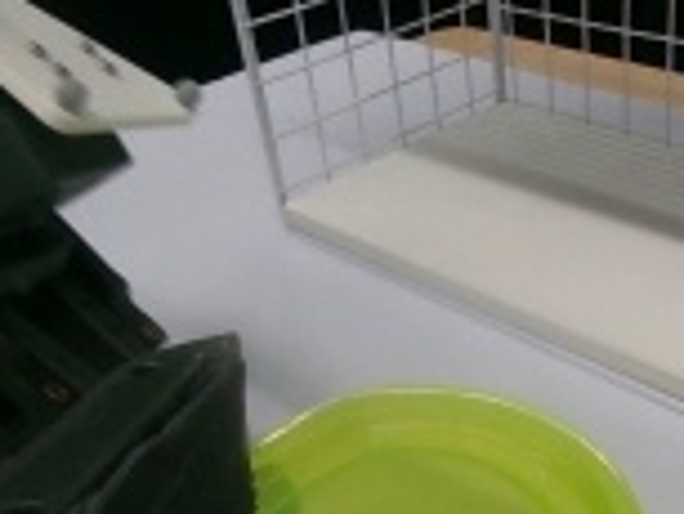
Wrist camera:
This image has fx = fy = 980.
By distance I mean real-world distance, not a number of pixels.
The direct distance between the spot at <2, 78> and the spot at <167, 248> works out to 24 centimetres.
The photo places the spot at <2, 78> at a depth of 24 centimetres.
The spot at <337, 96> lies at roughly 63 centimetres from the camera.
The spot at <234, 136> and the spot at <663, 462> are 36 centimetres apart.
